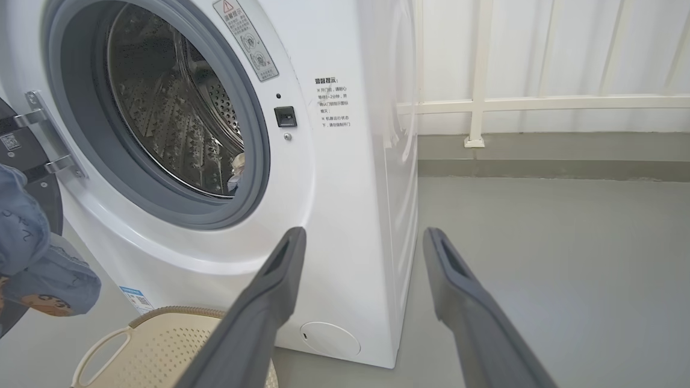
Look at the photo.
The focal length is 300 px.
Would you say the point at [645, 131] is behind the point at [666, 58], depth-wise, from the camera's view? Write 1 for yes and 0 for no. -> 1
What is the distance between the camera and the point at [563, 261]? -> 65.3 cm
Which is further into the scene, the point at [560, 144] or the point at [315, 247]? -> the point at [560, 144]
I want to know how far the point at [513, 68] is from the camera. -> 95.3 cm
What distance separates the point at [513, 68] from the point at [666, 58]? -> 45.2 cm
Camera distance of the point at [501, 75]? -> 97.4 cm
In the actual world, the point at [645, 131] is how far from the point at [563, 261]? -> 75.3 cm
